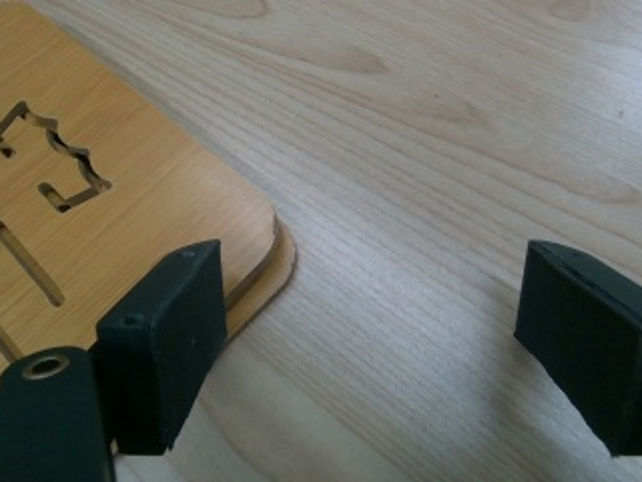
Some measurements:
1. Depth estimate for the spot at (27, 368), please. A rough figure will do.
6 cm
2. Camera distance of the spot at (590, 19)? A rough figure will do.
14 cm
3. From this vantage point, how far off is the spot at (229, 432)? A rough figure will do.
10 cm
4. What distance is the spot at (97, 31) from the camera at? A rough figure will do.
16 cm
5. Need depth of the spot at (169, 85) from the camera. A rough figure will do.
15 cm
